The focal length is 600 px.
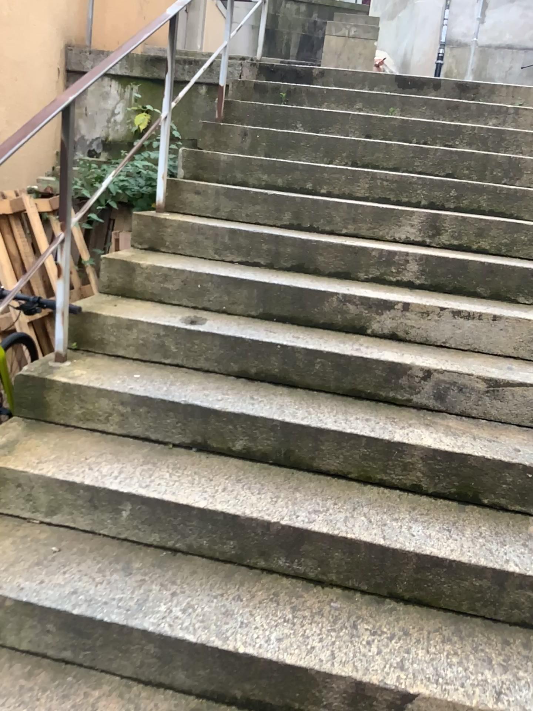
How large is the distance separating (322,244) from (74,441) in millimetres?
1426

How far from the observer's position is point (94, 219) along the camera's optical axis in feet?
12.8

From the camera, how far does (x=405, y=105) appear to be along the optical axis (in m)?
3.90

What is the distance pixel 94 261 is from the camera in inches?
104

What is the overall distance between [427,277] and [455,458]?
3.41 feet

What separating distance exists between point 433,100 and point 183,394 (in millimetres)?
2986

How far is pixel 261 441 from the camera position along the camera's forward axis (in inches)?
77.2

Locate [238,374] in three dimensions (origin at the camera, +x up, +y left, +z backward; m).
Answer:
(-0.10, 0.10, -2.25)

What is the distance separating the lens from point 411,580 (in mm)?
1634

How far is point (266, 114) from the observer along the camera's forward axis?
3.79m

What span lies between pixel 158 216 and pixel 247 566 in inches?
71.8

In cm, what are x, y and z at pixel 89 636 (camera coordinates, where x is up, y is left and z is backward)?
(-72, 44, -149)

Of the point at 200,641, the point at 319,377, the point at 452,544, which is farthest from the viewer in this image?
the point at 319,377

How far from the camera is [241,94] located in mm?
4004

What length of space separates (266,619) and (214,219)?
2.04 m

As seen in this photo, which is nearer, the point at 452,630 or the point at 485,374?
the point at 452,630

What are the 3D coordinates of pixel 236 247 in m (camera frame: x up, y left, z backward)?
(0.47, 0.14, -2.79)

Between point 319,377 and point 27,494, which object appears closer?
point 27,494

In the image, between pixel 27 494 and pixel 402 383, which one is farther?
pixel 402 383

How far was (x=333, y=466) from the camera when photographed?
1.93 meters

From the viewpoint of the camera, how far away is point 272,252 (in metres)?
2.77

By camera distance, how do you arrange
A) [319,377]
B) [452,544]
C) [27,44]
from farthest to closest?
1. [27,44]
2. [319,377]
3. [452,544]

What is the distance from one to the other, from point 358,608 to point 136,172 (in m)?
3.01
